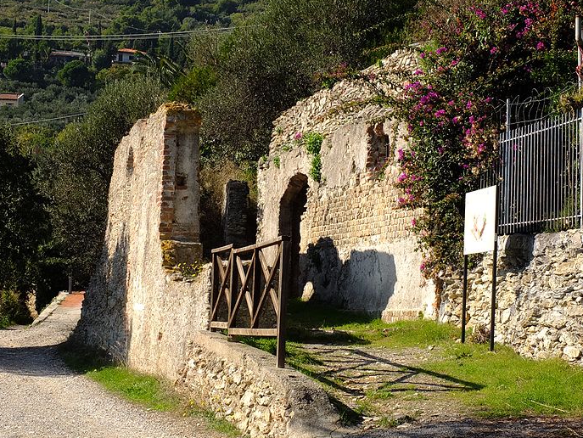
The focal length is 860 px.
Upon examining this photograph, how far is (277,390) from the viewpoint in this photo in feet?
24.8

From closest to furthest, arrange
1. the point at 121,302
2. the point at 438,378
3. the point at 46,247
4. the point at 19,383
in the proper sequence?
the point at 438,378 → the point at 19,383 → the point at 121,302 → the point at 46,247

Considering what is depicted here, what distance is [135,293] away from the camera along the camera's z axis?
1428 centimetres

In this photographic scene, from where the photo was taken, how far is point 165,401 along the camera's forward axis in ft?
34.5

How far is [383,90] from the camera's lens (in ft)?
48.3

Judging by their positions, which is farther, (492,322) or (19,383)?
(19,383)

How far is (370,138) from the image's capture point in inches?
581

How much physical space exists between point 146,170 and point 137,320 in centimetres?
247

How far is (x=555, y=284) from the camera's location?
9263 mm

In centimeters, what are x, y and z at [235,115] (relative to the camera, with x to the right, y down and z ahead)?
(-187, -347, 2862)

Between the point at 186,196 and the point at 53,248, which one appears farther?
the point at 53,248

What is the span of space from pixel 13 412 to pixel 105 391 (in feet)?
6.72

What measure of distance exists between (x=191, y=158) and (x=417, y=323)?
425 centimetres

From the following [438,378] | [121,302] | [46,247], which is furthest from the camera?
[46,247]

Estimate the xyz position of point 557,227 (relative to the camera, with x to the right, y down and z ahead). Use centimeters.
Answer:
(293, 10, 947)

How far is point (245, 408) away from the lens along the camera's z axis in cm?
831

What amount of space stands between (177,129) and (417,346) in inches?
198

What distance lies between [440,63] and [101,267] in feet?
28.6

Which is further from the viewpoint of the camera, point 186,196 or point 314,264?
point 314,264

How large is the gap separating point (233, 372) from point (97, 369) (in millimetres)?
6225

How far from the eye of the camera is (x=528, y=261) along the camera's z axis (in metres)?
9.98

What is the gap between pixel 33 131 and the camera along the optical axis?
194 ft

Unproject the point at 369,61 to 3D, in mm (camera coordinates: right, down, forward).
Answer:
(2413, -4866, 26540)
